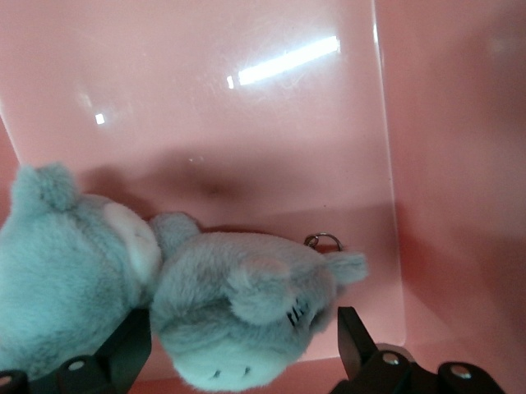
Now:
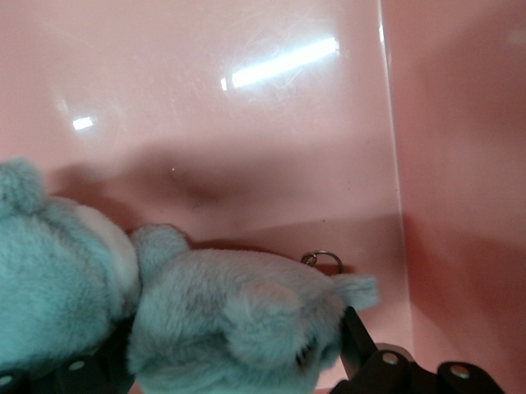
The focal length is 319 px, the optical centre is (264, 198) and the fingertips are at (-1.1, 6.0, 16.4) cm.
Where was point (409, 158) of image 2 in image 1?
[401, 152]
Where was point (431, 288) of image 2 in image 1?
[419, 268]
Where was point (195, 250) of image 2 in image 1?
[204, 233]
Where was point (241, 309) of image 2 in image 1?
[241, 277]
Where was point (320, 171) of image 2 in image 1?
[322, 163]
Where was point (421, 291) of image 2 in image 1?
[412, 273]
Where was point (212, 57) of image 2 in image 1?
[227, 61]
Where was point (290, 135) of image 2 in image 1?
[295, 129]
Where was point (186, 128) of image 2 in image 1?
[203, 123]
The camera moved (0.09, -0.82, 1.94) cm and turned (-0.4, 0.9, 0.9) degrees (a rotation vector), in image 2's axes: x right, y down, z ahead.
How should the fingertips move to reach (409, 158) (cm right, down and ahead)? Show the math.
In image 1: (401, 152)
Lens distortion: small
Corrected for the turn = (401, 152) rotated by (0.4, -0.9, -0.9) degrees = (394, 148)
Parallax in x = 394 − 409 = -15 px
Pixels from centre = 394 − 264 = 130 px
Depth = (focal length × move right − pixels from centre × move ahead) / parallax = (319 × 0.09 − 130 × 1.94) / (-15) = (28.71 − 252.2) / (-15) = -223.49 / (-15) = 14.9 cm
Right of the camera = (x − centre x) × depth / focal length = (409 − 264) × 14.9 / 319 = 6.8 cm
Down from the camera = (y − centre y) × depth / focal length = (158 − 198) × 14.9 / 319 = -1.9 cm
Offset = (right, down, depth) − fingertips = (6.8, -1.9, 14.9) − (-1.1, 6.0, 16.4) = (7.9, -7.9, -1.5) cm
Between the fingers? no
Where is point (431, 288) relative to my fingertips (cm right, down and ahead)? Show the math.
In image 1: (419, 268)
Lens distortion: small
Corrected for the turn = (419, 268) rotated by (0.4, -0.9, -0.9) degrees = (414, 263)
Parallax in y = 263 − 288 = -25 px
Pixels from centre = 263 − 198 = 65 px
Depth = (focal length × move down − pixels from centre × move ahead) / parallax = (319 × (-0.82) − 65 × 1.94) / (-25) = (-261.58 − 126.1) / (-25) = -387.68 / (-25) = 15.5 cm
Right of the camera = (x − centre x) × depth / focal length = (431 − 264) × 15.5 / 319 = 8.1 cm
Down from the camera = (y − centre y) × depth / focal length = (288 − 198) × 15.5 / 319 = 4.4 cm
Offset = (right, down, depth) − fingertips = (8.1, 4.4, 15.5) − (-1.1, 6.0, 16.4) = (9.2, -1.6, -0.9) cm
Between the fingers? no
